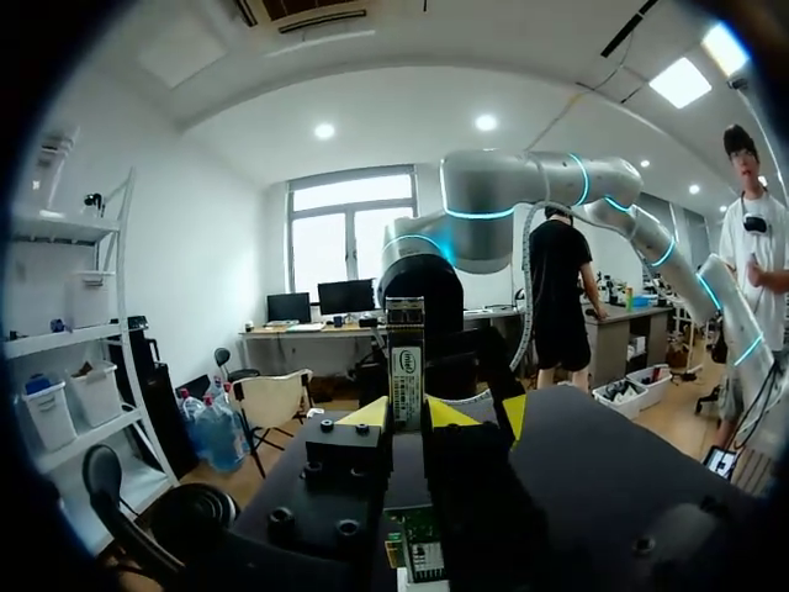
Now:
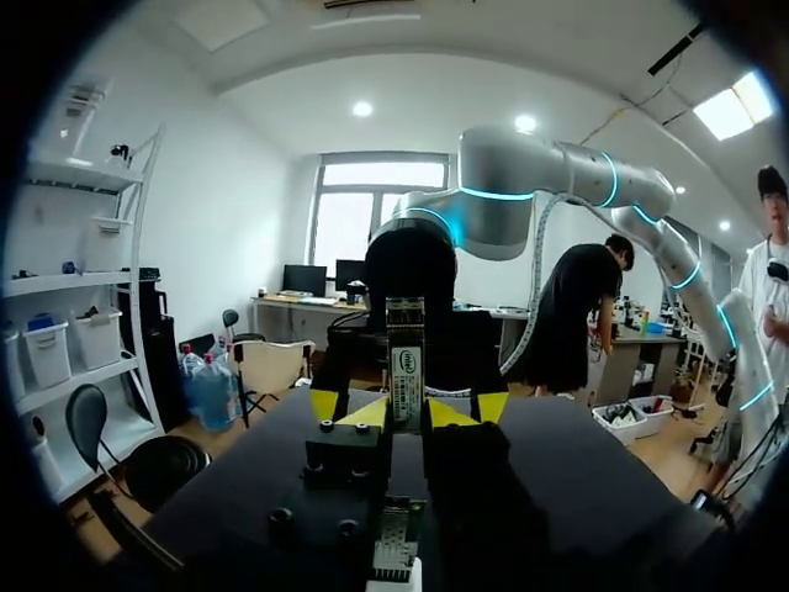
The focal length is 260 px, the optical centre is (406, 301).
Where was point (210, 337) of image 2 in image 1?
[205, 378]
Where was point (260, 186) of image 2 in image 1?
[233, 220]
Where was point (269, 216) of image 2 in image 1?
[245, 249]
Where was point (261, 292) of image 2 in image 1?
[248, 327]
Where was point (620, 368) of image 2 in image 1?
[613, 346]
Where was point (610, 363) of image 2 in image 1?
[602, 343]
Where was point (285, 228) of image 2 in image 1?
[262, 259]
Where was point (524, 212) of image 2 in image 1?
[508, 226]
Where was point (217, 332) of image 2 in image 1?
[211, 372]
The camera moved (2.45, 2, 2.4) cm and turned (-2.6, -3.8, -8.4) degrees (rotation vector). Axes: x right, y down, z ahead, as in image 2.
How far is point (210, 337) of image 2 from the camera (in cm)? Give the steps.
In image 1: (205, 378)
Lens distortion: too large to triangulate
Depth by eye ≈ 182.6 cm
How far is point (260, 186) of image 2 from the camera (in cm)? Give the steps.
In image 1: (233, 220)
Lens distortion: too large to triangulate
Depth by eye ≈ 233.5 cm
